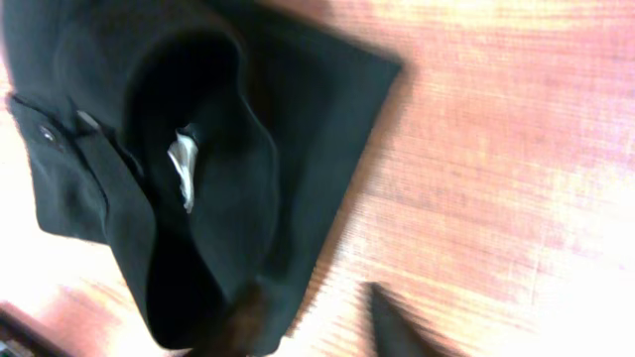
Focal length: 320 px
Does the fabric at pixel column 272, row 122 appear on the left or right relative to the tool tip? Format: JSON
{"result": "left"}
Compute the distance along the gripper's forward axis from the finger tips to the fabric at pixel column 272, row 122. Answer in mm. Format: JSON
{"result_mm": 85}
